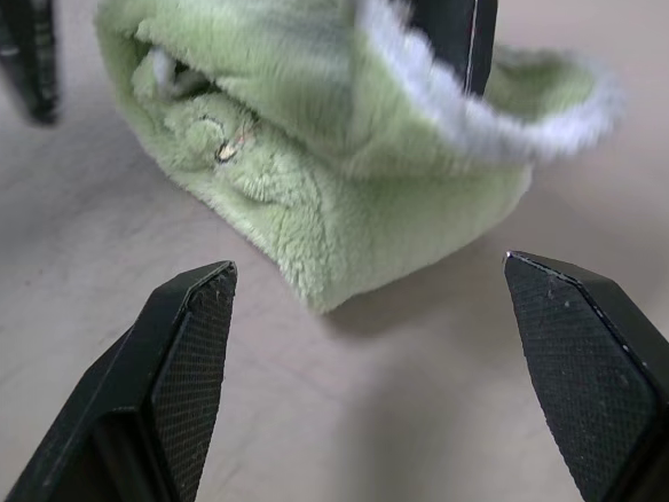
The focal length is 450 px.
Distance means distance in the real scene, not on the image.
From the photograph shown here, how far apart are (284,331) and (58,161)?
0.13 meters

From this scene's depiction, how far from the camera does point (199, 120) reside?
0.510 ft

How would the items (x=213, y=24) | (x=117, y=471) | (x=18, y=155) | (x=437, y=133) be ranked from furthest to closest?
(x=18, y=155), (x=213, y=24), (x=437, y=133), (x=117, y=471)

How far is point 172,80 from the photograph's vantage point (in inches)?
6.14

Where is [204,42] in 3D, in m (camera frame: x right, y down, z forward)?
(-0.037, -0.060, 0.128)

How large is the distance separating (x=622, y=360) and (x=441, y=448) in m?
0.08

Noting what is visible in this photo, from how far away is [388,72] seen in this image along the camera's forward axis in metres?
0.08

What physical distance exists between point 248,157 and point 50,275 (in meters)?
0.09

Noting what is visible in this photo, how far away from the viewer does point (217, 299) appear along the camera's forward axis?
8.7cm

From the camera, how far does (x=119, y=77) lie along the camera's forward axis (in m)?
0.17

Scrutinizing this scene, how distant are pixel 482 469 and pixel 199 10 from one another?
157 mm

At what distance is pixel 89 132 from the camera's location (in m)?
0.21

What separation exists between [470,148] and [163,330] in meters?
0.06

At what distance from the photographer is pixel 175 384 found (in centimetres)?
6.5

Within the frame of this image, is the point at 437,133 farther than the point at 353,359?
No

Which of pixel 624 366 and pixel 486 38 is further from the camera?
pixel 486 38

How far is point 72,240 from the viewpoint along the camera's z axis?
17.3 centimetres

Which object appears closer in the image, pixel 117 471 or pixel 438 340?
pixel 117 471

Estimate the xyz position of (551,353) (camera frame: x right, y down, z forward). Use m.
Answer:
(0.039, 0.018, 0.081)

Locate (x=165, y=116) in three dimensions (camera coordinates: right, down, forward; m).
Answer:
(-0.064, -0.051, 0.168)

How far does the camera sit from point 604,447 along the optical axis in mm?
67

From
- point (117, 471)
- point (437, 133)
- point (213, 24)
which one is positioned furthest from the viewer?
point (213, 24)
